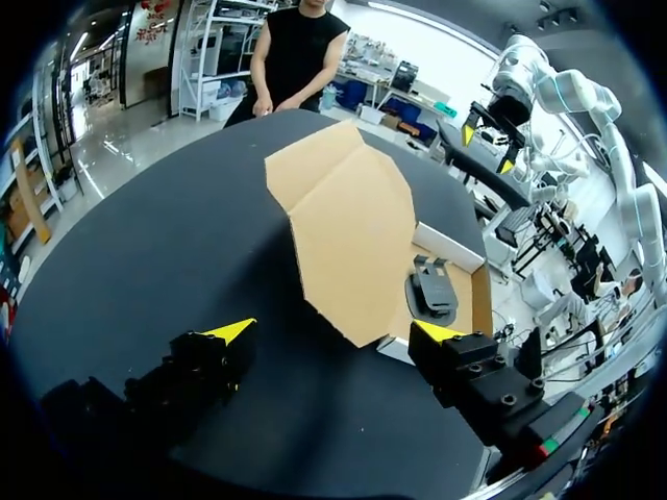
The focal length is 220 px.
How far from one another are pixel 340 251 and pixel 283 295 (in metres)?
0.096

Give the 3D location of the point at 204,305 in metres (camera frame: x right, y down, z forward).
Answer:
(-0.132, 0.062, 0.188)

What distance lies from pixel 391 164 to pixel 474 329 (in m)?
0.269

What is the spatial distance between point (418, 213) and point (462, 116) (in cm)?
457.5

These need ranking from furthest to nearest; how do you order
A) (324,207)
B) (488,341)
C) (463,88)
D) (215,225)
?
1. (463,88)
2. (215,225)
3. (324,207)
4. (488,341)

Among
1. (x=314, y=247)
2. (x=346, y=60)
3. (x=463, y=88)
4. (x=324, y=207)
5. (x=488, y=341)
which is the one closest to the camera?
(x=488, y=341)

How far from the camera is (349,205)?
0.632 feet

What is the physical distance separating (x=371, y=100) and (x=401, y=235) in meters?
4.480

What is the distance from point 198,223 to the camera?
0.251 m

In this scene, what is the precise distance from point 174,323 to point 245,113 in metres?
1.055

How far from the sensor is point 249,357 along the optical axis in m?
0.092

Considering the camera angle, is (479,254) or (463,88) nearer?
(479,254)

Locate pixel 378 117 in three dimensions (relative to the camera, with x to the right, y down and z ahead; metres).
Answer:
(0.781, -2.300, 3.442)

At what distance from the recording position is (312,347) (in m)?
0.195

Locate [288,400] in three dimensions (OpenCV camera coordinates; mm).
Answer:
(-41, 136, 154)

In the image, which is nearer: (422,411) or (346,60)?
(422,411)

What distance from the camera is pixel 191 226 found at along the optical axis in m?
0.243

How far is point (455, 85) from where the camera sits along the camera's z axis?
3017 mm

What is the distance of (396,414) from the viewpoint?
163 mm

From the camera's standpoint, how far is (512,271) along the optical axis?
1.600 m

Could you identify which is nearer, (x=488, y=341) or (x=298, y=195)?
(x=488, y=341)

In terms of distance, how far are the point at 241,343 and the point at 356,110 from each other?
176.23 inches

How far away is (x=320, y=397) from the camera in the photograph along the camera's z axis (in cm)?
16.3
